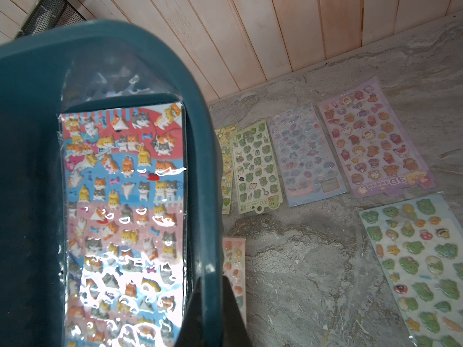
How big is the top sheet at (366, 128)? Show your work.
Actual size ≈ 19.7 cm
Opposite edges: (349, 90), (398, 194)
Apparent size = √((398 - 349)² + (194 - 90)²) = 115 px
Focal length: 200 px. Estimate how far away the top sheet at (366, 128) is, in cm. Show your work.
Distance from the camera = focal length × actual size / apparent size = 200 × 19.7 / 115 = 34.3 cm
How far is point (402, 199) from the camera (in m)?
0.288
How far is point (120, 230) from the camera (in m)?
0.136
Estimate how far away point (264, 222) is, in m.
0.391
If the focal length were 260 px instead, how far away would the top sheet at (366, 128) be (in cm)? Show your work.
Distance from the camera = focal length × actual size / apparent size = 260 × 19.7 / 115 = 44.5 cm
